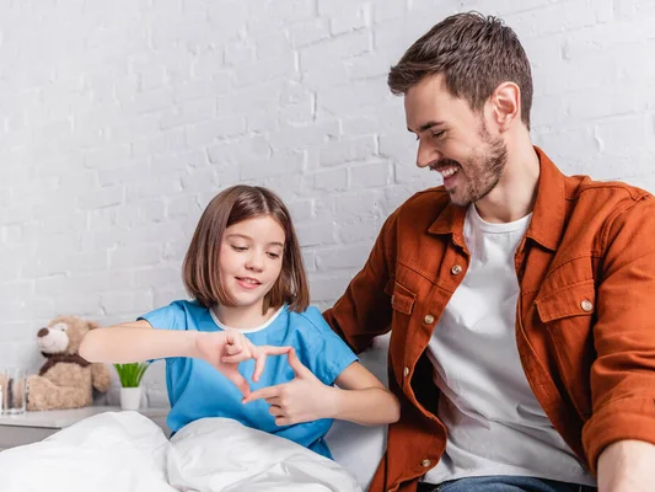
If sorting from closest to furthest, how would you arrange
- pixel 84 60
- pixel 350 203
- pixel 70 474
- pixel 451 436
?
pixel 70 474
pixel 451 436
pixel 350 203
pixel 84 60

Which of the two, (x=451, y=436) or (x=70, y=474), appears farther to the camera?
(x=451, y=436)

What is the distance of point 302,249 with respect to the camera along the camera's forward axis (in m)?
2.38

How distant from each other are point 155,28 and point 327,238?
1108 millimetres

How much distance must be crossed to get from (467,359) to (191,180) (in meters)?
1.39

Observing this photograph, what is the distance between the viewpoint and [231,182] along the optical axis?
2.57 meters

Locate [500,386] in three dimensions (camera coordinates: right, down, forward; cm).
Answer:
(37, 30, 159)

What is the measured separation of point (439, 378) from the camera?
171 centimetres

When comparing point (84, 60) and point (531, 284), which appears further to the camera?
point (84, 60)

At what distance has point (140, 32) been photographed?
2809 mm

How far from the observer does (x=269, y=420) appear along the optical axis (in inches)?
67.7

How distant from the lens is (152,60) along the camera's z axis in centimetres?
278

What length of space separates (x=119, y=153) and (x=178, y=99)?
0.34m

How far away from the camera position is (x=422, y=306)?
65.4 inches

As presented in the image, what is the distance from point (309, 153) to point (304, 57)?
1.04 feet

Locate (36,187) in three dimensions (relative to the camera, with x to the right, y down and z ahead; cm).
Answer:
(-121, -24, 305)

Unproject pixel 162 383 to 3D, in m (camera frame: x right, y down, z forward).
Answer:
(-0.59, 0.49, 2.65)

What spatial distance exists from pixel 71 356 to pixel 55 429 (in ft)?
1.64

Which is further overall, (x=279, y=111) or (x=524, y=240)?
(x=279, y=111)

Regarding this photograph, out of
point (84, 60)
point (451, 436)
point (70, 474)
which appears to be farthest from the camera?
point (84, 60)

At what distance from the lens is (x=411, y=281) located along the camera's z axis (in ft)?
5.58

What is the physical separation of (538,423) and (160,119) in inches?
71.0

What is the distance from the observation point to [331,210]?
2333 millimetres
